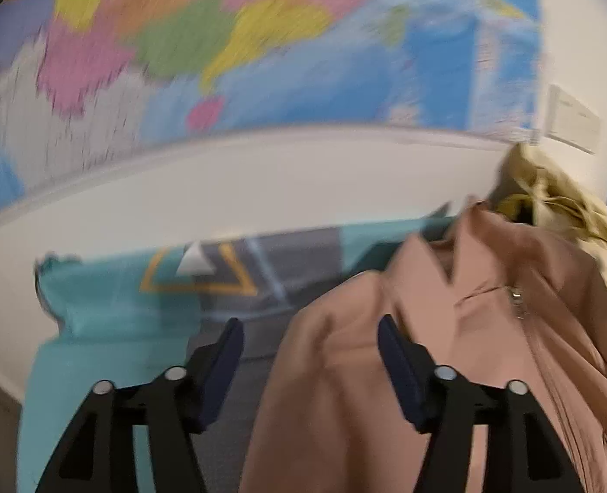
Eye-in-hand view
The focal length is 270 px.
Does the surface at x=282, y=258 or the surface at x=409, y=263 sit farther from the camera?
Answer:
The surface at x=282, y=258
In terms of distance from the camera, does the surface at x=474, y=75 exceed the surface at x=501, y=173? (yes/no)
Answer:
No
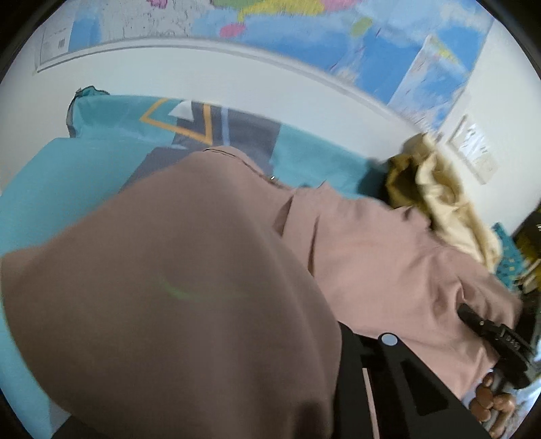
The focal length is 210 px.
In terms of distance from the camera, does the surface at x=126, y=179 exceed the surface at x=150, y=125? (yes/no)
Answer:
No
